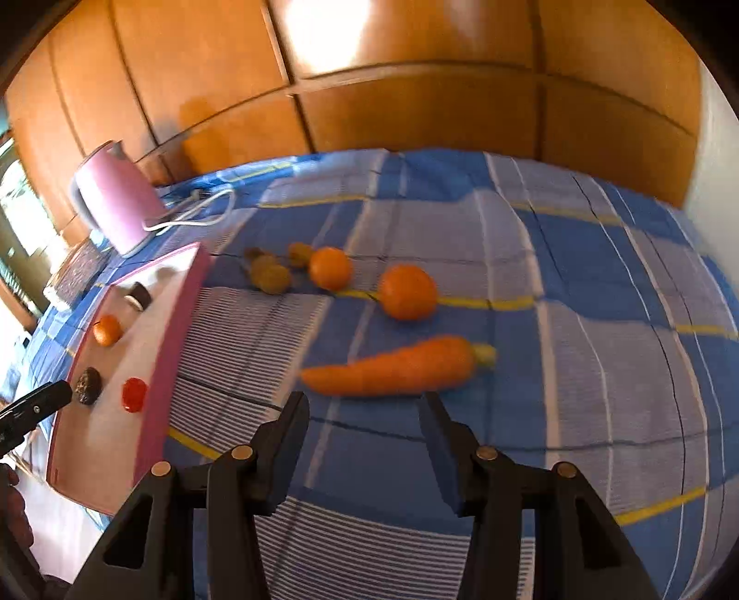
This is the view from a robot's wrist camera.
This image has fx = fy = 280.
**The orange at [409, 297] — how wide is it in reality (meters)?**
Something like 0.04 m.

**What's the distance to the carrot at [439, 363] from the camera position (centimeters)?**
Estimated at 15 cm.

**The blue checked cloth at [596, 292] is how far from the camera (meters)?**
0.19 m, roughly.

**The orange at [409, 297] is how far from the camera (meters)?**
Estimated at 0.19 m.

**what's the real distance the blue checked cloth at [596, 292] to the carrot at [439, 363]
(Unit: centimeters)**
Straight line: 17 cm.

